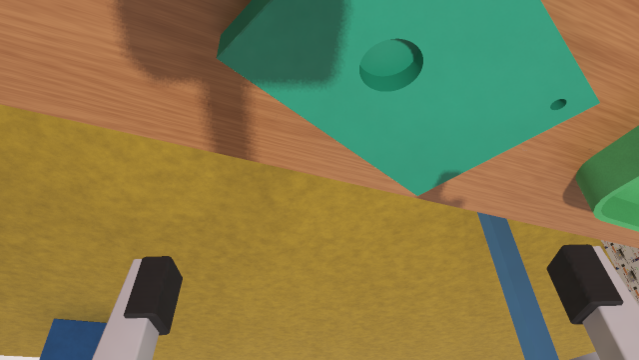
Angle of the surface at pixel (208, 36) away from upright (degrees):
90
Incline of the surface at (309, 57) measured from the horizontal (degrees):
0
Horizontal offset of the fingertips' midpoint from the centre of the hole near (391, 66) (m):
0.020
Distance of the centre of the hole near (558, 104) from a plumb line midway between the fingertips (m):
0.084
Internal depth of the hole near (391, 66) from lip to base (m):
0.009
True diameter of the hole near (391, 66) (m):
0.022
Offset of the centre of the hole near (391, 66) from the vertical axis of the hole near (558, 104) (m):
0.071
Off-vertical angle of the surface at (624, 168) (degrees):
0
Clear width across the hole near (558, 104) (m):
0.006
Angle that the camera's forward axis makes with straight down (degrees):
53
